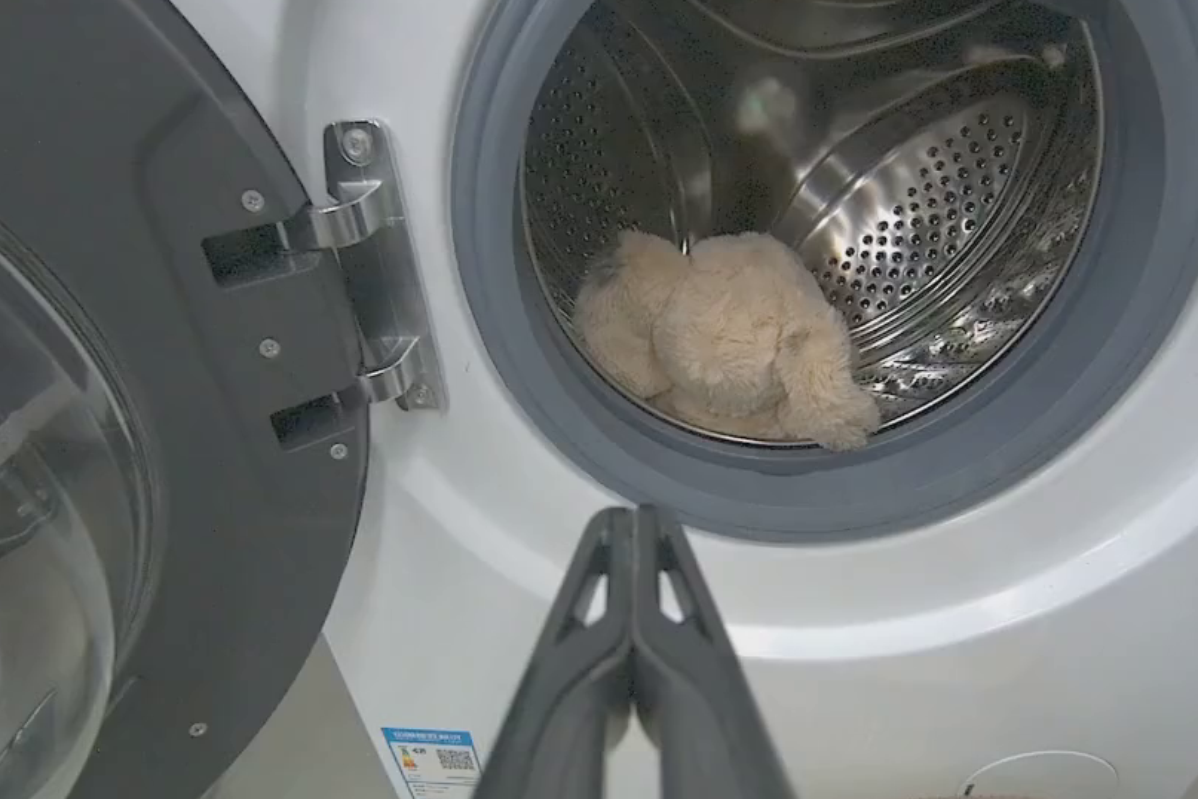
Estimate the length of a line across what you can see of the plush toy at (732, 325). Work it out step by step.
True span ≈ 12.8 cm
Opposite edges: (717, 430), (746, 234)
Apparent span = √((746 - 717)² + (430 - 234)²) = 198 px
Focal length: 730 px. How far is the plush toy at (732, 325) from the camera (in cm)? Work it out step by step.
Distance = focal length · true span / apparent span = 730 · 12.8 / 198 = 47.2 cm
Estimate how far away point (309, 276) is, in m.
0.29
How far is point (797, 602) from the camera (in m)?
0.45
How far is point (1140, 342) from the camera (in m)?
0.34
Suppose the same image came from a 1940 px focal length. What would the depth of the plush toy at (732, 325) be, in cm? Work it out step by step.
Distance = focal length · true span / apparent span = 1940 · 12.8 / 198 = 125.4 cm
